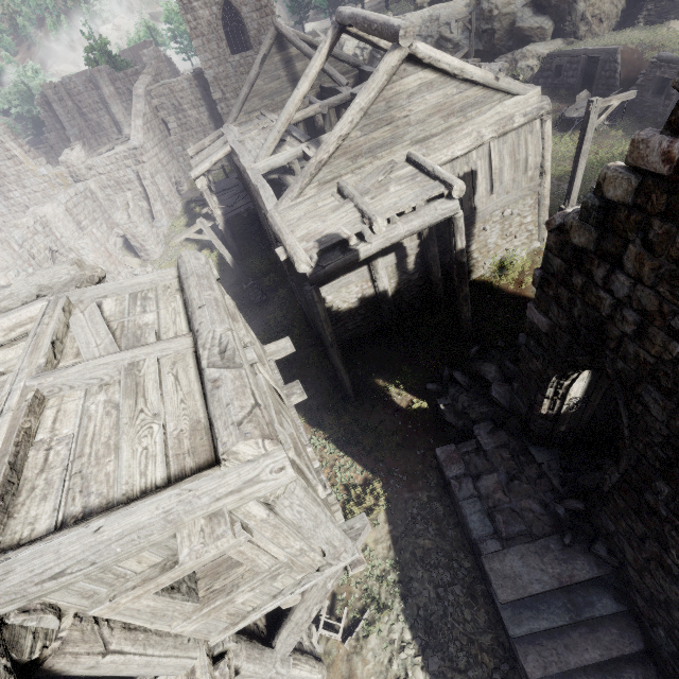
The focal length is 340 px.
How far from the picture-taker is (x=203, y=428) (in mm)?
3500

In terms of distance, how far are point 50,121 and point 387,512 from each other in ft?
140

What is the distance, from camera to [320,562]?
15.2ft

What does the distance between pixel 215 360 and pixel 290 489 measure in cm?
164

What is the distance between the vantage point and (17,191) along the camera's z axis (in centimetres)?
2594

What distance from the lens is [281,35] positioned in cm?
1780

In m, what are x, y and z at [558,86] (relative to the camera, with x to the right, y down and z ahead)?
(15.05, -17.39, 23.33)

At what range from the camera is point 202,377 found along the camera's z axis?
148 inches

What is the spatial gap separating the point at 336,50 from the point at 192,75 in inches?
517

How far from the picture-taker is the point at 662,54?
17.5m

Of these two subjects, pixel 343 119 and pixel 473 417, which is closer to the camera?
pixel 343 119

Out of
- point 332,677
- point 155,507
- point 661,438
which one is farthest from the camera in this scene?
point 332,677

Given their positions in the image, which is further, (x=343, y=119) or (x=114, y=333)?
(x=343, y=119)

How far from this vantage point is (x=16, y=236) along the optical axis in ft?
63.8

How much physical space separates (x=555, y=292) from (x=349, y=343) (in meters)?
8.18

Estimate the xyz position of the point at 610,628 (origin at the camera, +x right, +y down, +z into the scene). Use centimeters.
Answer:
(525, 560, 657)

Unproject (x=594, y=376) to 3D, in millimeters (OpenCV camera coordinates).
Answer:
(5023, 721, 6684)

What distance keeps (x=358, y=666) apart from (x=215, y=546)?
783 cm

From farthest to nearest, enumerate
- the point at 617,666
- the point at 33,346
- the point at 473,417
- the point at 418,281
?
1. the point at 418,281
2. the point at 473,417
3. the point at 617,666
4. the point at 33,346

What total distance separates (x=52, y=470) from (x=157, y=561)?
1.30 metres

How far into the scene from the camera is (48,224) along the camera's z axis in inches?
848

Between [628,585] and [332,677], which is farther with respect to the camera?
[332,677]

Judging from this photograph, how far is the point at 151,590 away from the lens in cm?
299
